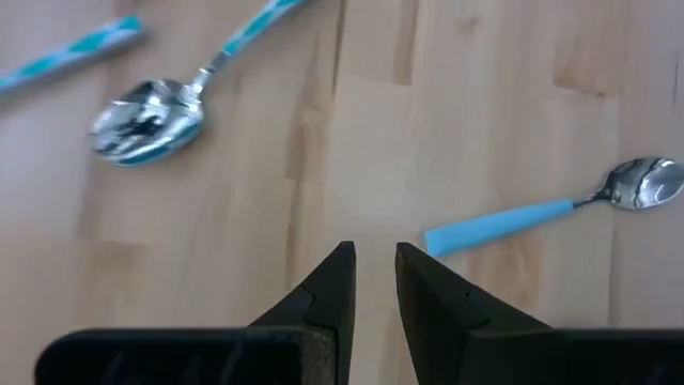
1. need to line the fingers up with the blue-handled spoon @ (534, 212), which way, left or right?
right
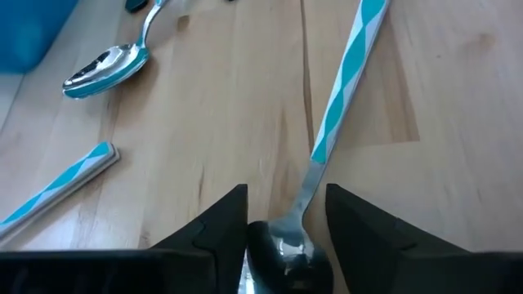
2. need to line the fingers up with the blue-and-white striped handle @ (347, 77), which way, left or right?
right
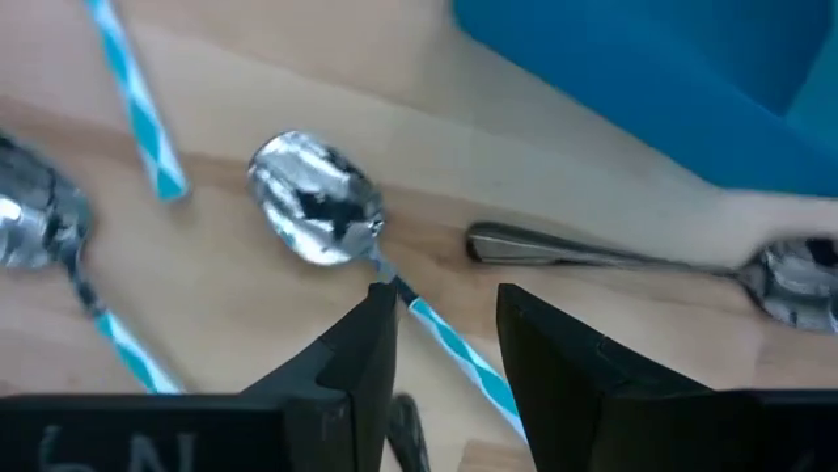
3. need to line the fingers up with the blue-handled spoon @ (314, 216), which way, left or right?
left
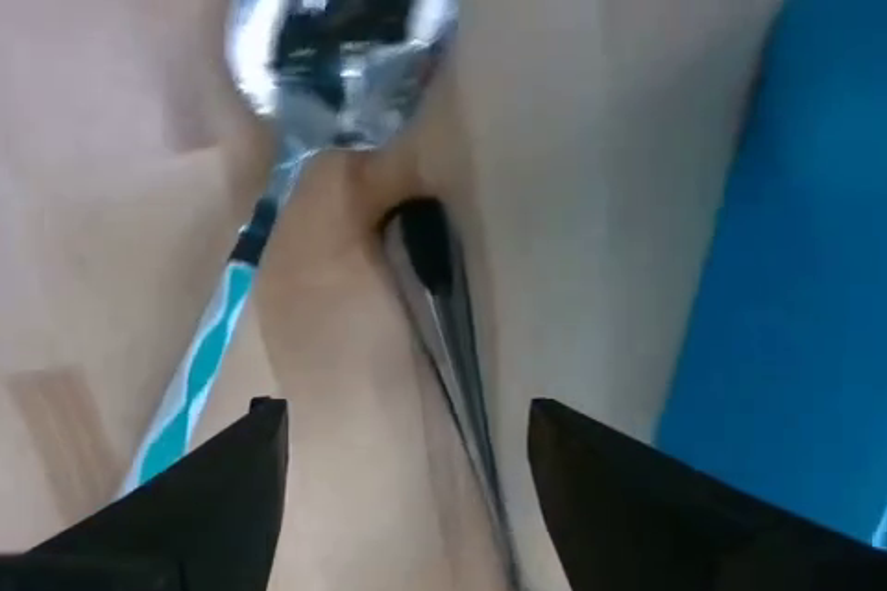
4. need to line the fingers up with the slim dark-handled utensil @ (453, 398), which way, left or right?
right
